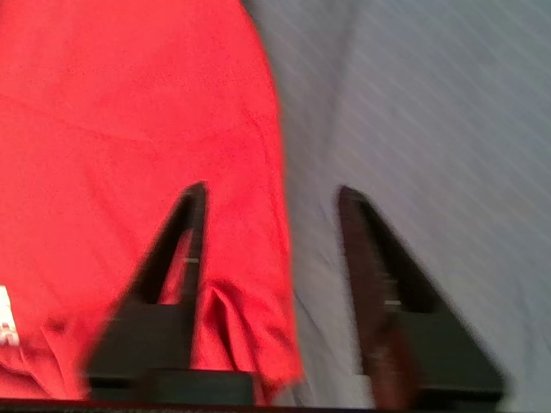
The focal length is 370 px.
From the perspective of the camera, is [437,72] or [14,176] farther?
[14,176]

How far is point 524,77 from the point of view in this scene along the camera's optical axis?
166mm

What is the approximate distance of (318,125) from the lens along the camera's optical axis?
0.181m

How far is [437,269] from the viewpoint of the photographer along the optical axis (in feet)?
0.625

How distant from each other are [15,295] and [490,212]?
28.4 cm

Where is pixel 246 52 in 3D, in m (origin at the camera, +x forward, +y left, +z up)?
(0.173, 0.014, 0.073)

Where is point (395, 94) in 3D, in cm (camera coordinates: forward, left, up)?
(17.6, -5.5, 5.2)

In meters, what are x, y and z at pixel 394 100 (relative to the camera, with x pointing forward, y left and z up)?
(0.177, -0.055, 0.049)

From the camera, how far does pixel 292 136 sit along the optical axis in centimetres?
18.1

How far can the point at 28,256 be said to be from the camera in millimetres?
222

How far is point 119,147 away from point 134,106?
0.91 inches

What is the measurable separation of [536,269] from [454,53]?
106mm

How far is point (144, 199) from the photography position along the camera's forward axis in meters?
0.197

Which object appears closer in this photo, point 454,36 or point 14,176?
point 454,36

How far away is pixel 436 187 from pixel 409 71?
5.5 cm

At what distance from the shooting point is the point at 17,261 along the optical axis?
0.224 meters

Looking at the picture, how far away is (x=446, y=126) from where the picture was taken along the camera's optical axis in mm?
175

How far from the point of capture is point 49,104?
19.4cm

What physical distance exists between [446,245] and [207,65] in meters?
0.145

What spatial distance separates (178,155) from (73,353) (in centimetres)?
14.2
